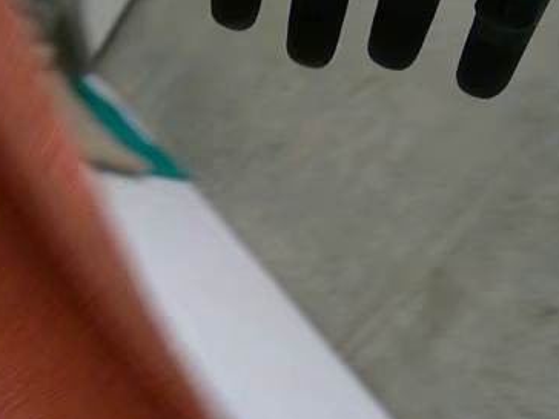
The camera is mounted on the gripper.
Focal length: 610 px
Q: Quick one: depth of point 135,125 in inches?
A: That's 30.6 inches.
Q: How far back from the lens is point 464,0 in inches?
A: Maybe 22.3 inches.
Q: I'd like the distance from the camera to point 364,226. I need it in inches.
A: I'd say 22.5 inches.
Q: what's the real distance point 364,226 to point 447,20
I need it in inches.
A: Close to 7.9 inches.
